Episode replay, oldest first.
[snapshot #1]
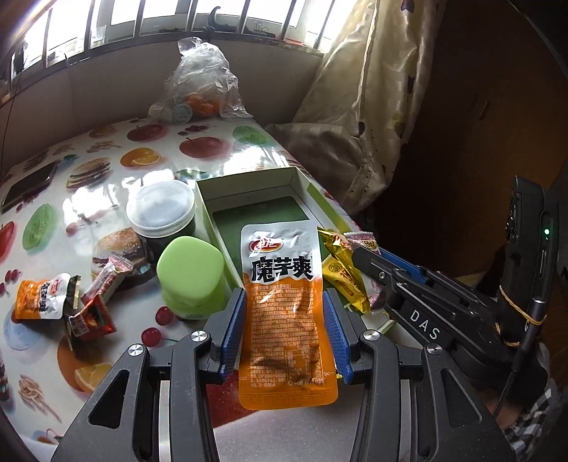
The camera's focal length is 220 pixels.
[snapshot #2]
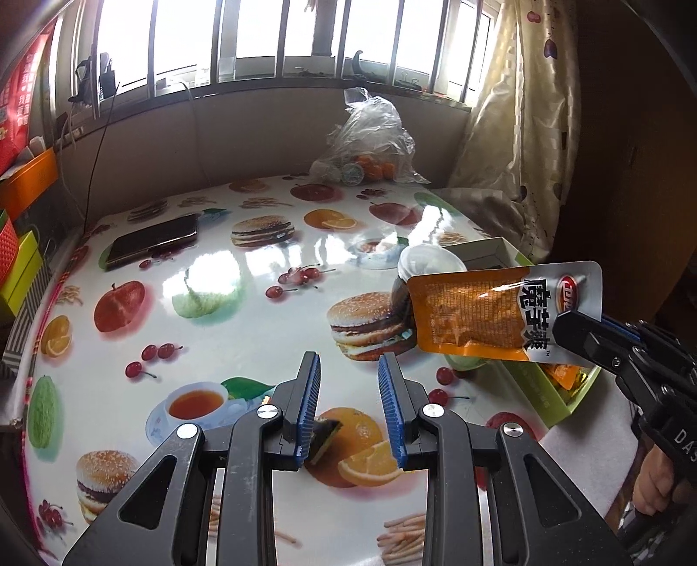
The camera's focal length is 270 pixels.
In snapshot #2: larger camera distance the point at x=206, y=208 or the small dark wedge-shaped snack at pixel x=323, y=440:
the point at x=206, y=208
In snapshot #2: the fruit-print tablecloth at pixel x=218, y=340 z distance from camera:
23.3 centimetres
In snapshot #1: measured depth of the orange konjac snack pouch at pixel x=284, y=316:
11.7 centimetres
